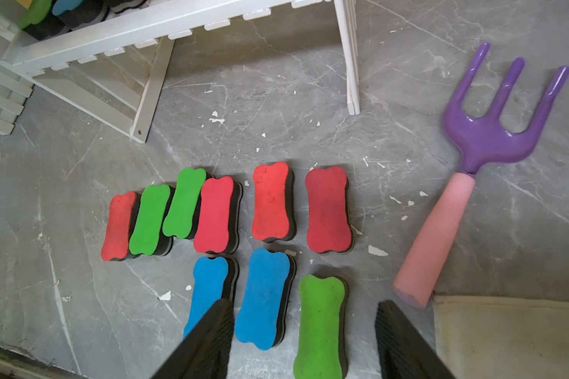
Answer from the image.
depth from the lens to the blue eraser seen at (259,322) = 21 centimeters
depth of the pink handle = 19 centimeters
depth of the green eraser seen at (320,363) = 19 centimeters
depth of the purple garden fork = 22 centimeters
